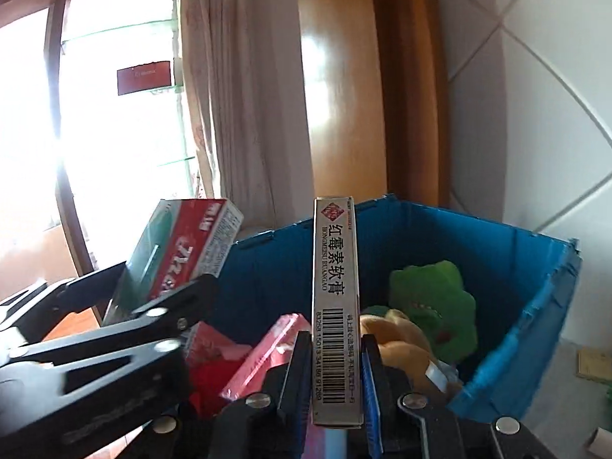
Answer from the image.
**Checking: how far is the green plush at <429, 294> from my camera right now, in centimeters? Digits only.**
52.3

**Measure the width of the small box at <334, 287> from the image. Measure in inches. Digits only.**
0.7

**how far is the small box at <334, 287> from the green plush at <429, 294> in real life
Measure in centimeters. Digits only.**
44.0

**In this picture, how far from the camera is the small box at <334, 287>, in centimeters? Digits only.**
12.0

